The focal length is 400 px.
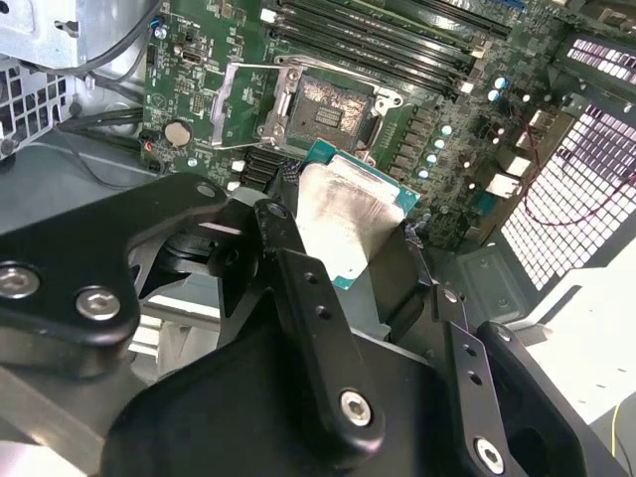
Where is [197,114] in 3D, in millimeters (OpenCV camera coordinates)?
(-95, -98, 316)

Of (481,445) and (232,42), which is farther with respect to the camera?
(232,42)

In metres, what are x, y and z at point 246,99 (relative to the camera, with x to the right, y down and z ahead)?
(-0.054, -0.107, 0.308)

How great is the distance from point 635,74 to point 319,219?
20.2cm

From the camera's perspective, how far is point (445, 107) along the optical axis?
0.308 meters

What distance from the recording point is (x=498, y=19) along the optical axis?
0.270 meters

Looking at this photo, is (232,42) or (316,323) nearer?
(316,323)

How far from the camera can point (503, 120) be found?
30.9 cm

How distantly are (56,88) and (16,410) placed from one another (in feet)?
1.046

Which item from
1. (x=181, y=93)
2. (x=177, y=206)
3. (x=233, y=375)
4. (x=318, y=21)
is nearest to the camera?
(x=233, y=375)

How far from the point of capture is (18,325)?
5.3cm

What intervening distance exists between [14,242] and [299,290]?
0.162 ft

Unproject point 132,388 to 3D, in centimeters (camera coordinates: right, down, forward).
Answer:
(-2.9, 2.4, 6.1)

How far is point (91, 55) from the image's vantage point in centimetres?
30.3

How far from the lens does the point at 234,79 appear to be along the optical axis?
0.299 m

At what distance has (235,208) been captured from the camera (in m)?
0.112

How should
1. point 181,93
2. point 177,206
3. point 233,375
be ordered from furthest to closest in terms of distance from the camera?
point 181,93, point 177,206, point 233,375

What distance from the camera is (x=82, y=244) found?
0.226ft

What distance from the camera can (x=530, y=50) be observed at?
28.1 centimetres

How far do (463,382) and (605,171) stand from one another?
22.8 centimetres

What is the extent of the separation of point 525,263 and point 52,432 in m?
0.302

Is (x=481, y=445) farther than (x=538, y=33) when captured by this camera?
No

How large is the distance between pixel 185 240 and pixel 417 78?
0.252 metres
